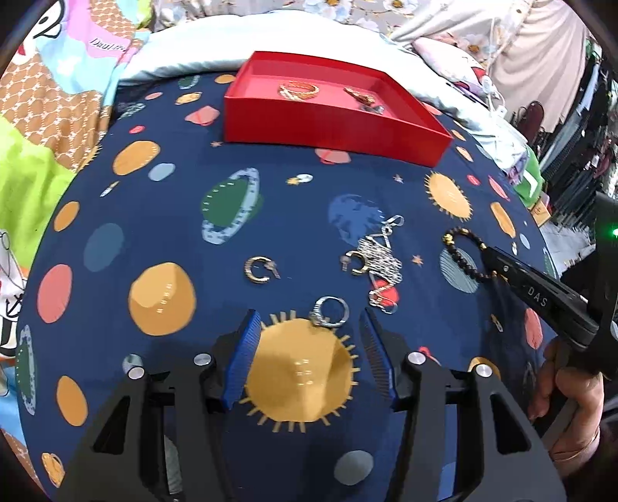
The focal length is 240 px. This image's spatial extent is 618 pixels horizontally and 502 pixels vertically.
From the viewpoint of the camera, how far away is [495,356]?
141 mm

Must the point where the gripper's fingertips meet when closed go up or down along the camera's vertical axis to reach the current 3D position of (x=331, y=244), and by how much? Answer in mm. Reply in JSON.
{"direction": "up", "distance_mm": 39}

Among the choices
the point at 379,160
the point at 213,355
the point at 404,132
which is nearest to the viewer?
the point at 213,355

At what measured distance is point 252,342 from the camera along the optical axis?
10.3 cm

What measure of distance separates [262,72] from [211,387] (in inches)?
17.24

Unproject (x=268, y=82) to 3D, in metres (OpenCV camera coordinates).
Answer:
(-0.066, -0.272, 0.308)

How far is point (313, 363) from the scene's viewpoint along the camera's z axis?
0.406ft

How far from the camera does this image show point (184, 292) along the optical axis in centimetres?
12.9

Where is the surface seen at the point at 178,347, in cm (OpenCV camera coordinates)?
(-7.4, 5.5, 11.2)

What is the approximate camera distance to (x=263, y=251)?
155 millimetres

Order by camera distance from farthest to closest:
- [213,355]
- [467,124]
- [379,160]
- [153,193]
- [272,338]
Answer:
[467,124], [379,160], [153,193], [272,338], [213,355]

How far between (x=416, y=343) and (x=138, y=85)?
543 millimetres

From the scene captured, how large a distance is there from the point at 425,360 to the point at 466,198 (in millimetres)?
250

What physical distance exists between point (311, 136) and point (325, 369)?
0.651 ft

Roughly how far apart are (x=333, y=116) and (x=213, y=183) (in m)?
0.12

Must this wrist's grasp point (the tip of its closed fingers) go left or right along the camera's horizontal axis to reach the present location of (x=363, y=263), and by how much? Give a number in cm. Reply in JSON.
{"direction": "right", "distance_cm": 3.9}

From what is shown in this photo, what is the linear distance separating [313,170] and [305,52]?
0.36 metres

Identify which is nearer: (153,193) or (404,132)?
(153,193)

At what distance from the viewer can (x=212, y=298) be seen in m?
0.13

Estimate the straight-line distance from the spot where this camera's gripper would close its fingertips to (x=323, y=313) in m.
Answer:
0.01

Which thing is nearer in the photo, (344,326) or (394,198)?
(344,326)

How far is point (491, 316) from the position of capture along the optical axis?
162 millimetres

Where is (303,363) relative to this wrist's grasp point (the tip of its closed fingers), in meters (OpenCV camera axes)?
(-0.003, 0.029, -0.008)

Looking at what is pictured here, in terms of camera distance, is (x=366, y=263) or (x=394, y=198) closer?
(x=366, y=263)

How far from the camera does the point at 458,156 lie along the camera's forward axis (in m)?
0.30

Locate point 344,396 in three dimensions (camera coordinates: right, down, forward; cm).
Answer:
(2.0, 8.3, 11.6)

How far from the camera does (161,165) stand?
0.18 m
